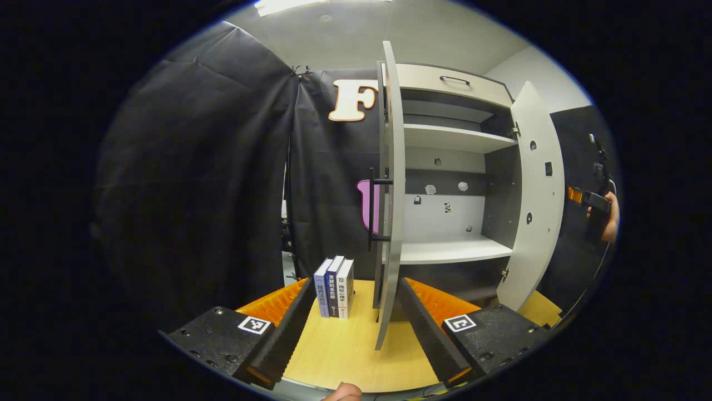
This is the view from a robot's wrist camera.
Q: How far into the scene is the spot at 228,288, counting from the camera in centimeters? A rough figure will do. Format: JSON
A: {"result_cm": 46}
Q: How far into the scene is the spot at 227,267, counting from the camera in centimeters? A rough figure will do. Format: JSON
A: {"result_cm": 47}
Q: How far into the scene is the spot at 372,290, counting from the camera in centimeters? A rough figure will do. Format: JSON
A: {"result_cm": 79}
Q: How far into the scene is the spot at 443,269, counting from the camera in centimeters? A rough figure will do. Format: JSON
A: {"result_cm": 71}
Q: How far into the scene is the spot at 222,258, counting from the camera in centimeters? A rough figure will do. Format: JSON
A: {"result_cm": 45}
Q: How far into the scene is the spot at 245,269, counting from the camera in centimeters? A rough figure will do. Format: JSON
A: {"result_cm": 57}
